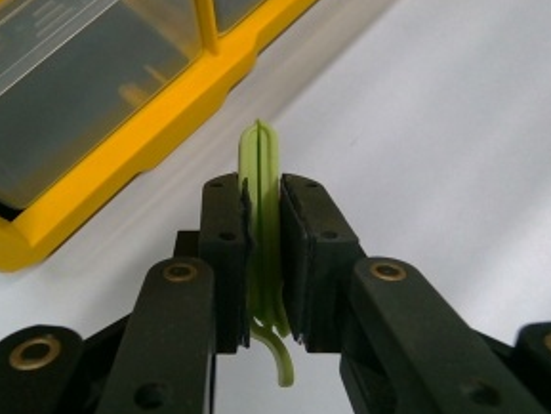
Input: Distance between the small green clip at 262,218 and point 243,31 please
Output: 0.126 m.
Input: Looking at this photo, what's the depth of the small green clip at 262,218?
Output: 0.108 m.
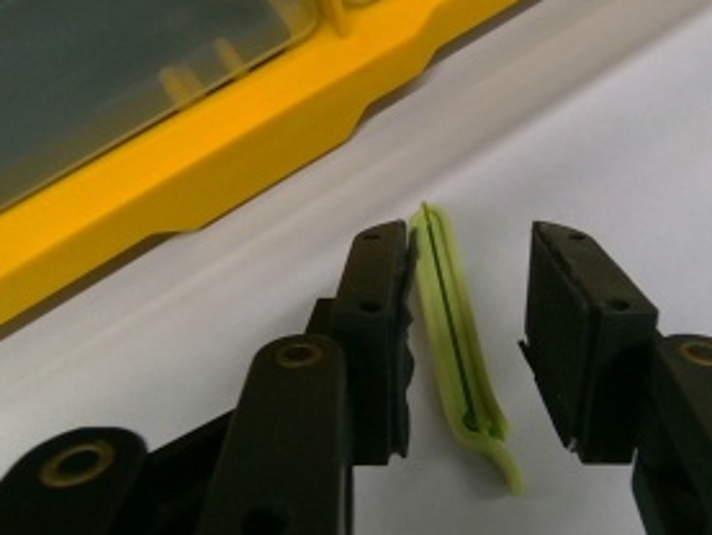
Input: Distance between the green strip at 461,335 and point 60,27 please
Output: 0.099 m.
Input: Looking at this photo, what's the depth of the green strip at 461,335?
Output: 0.119 m.
